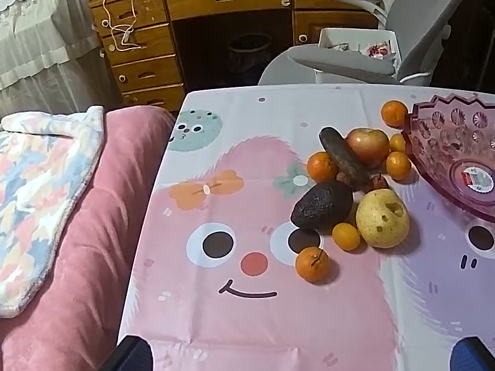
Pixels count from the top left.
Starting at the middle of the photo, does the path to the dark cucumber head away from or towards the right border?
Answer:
Towards
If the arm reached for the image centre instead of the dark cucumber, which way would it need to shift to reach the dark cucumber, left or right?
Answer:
Right
